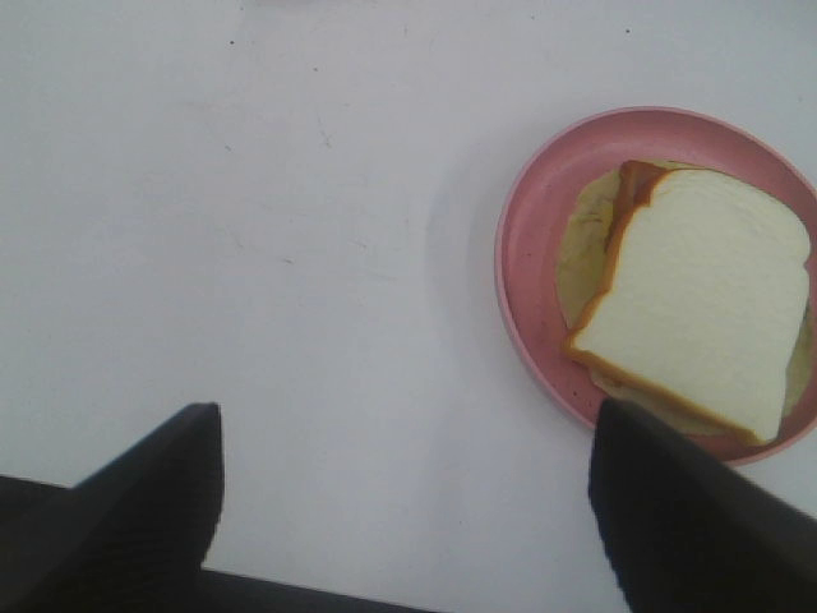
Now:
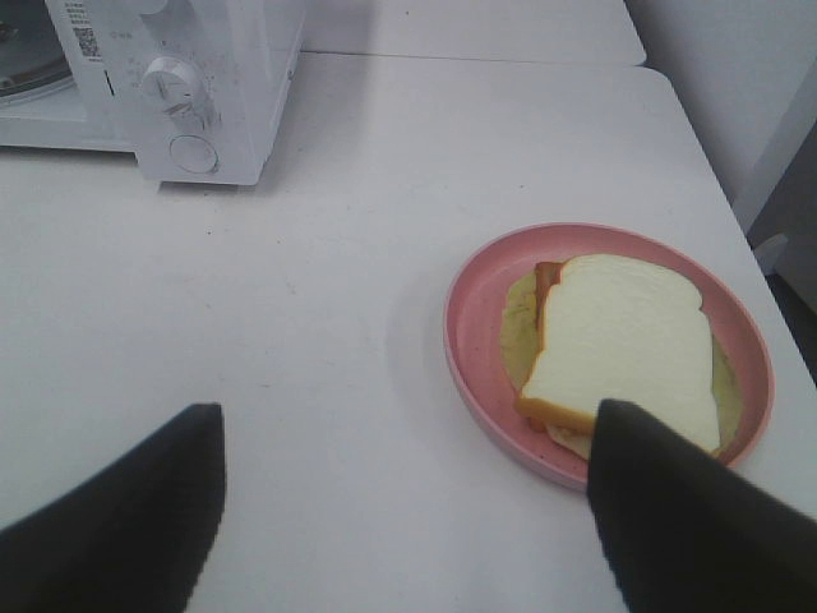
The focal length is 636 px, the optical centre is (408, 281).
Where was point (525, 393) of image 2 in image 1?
[576, 343]
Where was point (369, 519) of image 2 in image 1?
[383, 432]
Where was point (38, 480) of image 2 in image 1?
[40, 336]
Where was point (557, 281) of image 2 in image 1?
[646, 201]
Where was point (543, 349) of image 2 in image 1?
[608, 291]
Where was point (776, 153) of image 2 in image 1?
out of view
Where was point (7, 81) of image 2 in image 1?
out of view
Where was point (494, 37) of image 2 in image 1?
out of view
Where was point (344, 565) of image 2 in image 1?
[352, 476]
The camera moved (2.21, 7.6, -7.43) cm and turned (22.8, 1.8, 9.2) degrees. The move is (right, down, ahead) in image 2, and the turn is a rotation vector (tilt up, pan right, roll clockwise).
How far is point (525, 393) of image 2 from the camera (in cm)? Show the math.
Match in image 1: (576, 343)
Lens distortion: small
Corrected for the turn = (576, 343) rotated by (-22.8, -1.8, -9.2) degrees = (604, 590)
Disparity in y = 590 − 393 = 197 px
Pixels from centre = 590 − 281 = 309 px
Depth = (focal length × move down − pixels from centre × move ahead) ÷ disparity = (636 × 7.6 − 309 × (-7.43)) ÷ 197 = (4833.6 − (-2295.87)) ÷ 197 = 7129.47 ÷ 197 = 36.2 cm
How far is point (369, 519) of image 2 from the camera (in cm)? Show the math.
Match in image 1: (383, 432)
Lens distortion: small
Corrected for the turn = (383, 432) rotated by (-22.8, -1.8, -9.2) degrees = (408, 750)
Disparity in y = 750 − 519 = 231 px
Pixels from centre = 750 − 281 = 469 px
Depth = (focal length × move down − pixels from centre × move ahead) ÷ disparity = (636 × 7.6 − 469 × (-7.43)) ÷ 231 = (4833.6 − (-3484.67)) ÷ 231 = 8318.27 ÷ 231 = 36.0 cm
